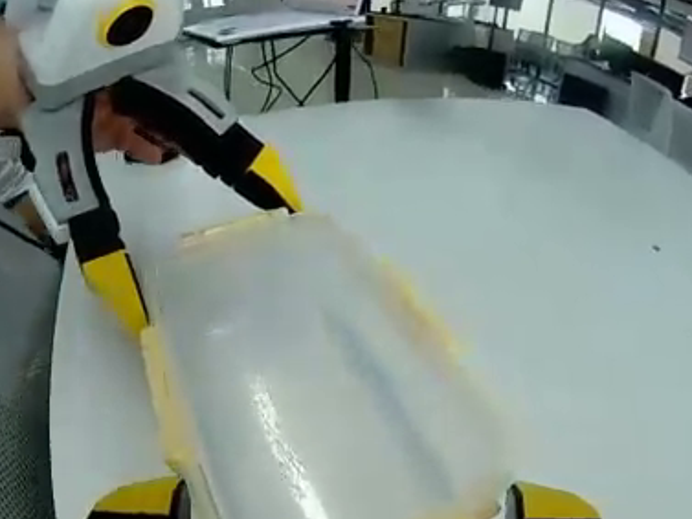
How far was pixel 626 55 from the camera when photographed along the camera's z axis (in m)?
2.676

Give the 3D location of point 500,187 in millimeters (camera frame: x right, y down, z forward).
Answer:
(174, -84, 411)

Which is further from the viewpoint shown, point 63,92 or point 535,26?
point 535,26

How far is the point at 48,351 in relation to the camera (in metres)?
0.228

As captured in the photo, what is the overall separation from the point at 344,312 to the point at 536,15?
17.530ft

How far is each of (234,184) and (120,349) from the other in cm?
13.2

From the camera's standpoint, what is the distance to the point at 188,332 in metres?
0.177

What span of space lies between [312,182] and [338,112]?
0.247 m

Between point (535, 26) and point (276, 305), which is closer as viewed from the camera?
point (276, 305)

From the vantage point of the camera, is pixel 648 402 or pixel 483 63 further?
pixel 483 63

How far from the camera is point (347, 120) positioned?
554 millimetres

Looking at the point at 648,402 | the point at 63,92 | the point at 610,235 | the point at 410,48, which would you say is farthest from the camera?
the point at 410,48

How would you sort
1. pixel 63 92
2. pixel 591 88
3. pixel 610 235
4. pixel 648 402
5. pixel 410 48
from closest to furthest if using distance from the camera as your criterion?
pixel 63 92, pixel 648 402, pixel 610 235, pixel 591 88, pixel 410 48

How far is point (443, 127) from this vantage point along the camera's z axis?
1.833 feet

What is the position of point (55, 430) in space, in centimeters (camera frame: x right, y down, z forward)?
(-17.5, 9.8, 16.7)

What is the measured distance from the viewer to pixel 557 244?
33.2 cm

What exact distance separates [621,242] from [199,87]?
420 mm

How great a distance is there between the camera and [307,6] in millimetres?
656

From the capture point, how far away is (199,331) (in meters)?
0.178

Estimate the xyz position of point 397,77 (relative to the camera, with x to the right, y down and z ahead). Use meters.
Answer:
(0.528, -1.884, 3.664)

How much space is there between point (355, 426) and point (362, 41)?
4.990m

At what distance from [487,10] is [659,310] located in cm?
489.9

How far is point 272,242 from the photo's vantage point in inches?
7.79
